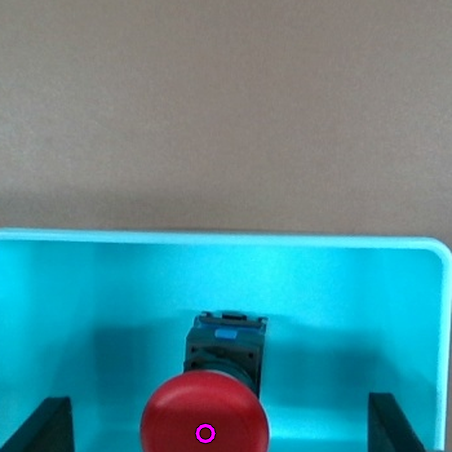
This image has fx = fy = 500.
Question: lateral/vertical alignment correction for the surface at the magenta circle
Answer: 0.4 cm left, then 0.0 cm down.

